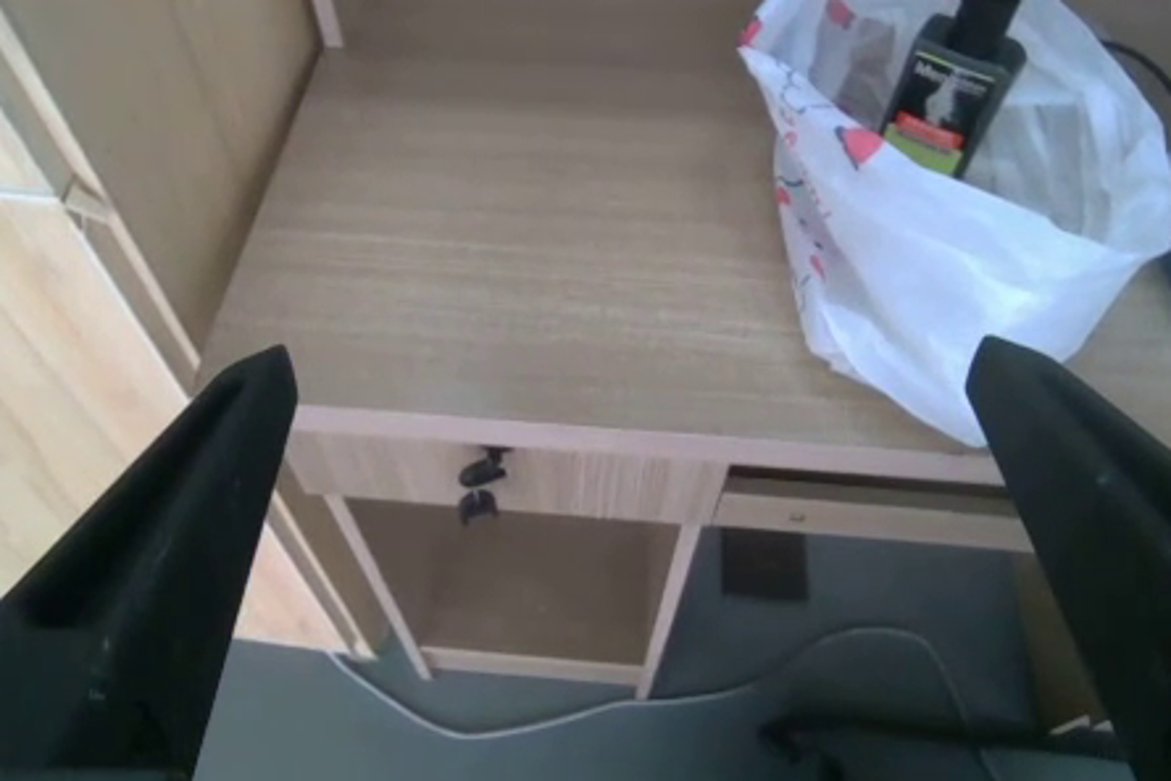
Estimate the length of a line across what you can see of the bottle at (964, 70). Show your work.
Real size: about 5.8 cm
Opposite edges: (914, 47), (1007, 91)
Size in pixels = sqrt((1007 - 914)^2 + (91 - 47)^2) = 103 px
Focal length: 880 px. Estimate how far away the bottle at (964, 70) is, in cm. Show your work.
Depth = focal length * real size / size in pixels = 880 * 5.8 / 103 = 49.6 cm
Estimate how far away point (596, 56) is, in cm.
65.0
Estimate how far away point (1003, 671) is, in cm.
107.7
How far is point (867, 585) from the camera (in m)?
1.148
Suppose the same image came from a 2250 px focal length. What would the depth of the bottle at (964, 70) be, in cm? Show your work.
Depth = focal length * real size / size in pixels = 2250 * 5.8 / 103 = 126.7 cm
